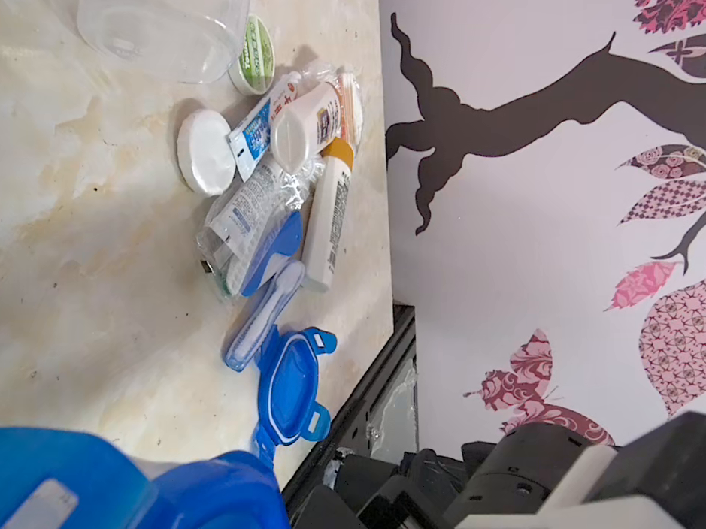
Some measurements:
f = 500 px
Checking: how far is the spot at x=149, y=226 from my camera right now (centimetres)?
25.8

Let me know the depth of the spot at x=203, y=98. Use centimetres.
29.9

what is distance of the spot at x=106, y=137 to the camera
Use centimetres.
23.0

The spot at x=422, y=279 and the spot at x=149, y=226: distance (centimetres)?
52.9

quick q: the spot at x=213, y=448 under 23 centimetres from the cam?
no

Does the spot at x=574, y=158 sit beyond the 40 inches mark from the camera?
no

